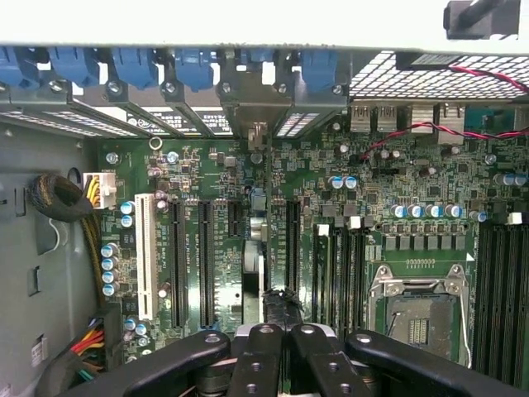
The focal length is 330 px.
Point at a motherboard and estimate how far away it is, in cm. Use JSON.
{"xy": [219, 222], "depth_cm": 23.1}
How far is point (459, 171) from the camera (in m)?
0.235
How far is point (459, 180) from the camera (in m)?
0.235
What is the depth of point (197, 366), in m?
0.087
